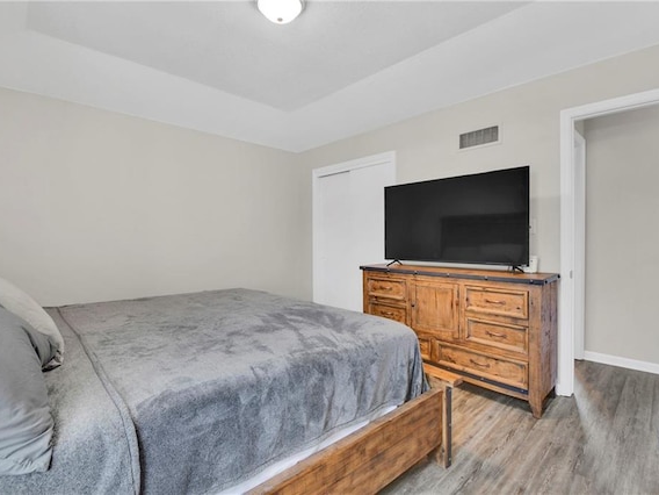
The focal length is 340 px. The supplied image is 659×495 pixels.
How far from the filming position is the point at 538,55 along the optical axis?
2.48 meters

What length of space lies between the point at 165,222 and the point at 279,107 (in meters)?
1.75

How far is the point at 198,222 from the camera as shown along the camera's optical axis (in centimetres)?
383

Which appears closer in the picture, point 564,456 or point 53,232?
point 564,456

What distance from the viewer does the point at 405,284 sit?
3.00m

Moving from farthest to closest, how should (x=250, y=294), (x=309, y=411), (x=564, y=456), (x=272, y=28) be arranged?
1. (x=250, y=294)
2. (x=272, y=28)
3. (x=564, y=456)
4. (x=309, y=411)

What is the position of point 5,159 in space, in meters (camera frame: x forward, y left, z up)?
(2.72, 2.62, 0.71)

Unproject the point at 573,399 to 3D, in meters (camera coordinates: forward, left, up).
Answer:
(2.57, -1.85, -1.15)

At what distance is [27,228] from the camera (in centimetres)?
282

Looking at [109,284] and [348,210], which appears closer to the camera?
[109,284]

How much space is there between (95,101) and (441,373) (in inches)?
142

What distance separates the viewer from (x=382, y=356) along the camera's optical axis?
1.63 m

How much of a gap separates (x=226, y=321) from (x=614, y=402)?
2.85 metres

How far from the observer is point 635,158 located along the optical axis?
313cm

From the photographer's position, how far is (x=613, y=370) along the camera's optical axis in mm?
3110

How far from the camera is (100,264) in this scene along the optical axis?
3175 millimetres

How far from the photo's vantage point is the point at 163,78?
299cm

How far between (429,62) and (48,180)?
11.0 feet

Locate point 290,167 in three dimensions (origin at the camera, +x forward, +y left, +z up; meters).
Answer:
(4.77, 0.55, 1.12)

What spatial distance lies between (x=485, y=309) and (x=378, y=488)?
1500 mm

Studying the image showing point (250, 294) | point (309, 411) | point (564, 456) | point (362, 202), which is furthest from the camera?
point (362, 202)

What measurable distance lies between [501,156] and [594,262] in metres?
1.54

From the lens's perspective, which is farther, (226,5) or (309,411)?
(226,5)
